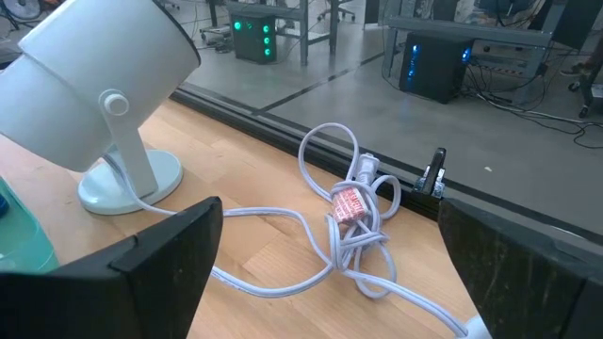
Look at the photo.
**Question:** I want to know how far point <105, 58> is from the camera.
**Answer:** roughly 23.8 cm

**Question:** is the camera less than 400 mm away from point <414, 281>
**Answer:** yep

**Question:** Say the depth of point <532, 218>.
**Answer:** roughly 148.0 cm

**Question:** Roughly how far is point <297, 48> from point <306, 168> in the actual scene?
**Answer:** roughly 350.7 cm

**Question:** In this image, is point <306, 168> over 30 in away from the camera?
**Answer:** nope

